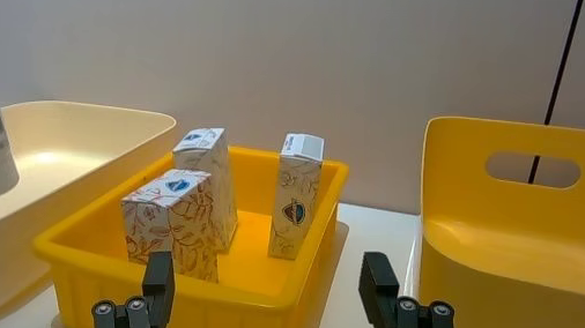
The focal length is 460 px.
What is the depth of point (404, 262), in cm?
41.9
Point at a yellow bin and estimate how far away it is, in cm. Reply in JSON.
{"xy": [513, 251], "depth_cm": 43.9}
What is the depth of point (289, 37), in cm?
49.0
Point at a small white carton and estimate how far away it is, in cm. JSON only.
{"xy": [301, 157], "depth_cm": 37.0}
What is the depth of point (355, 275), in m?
0.399
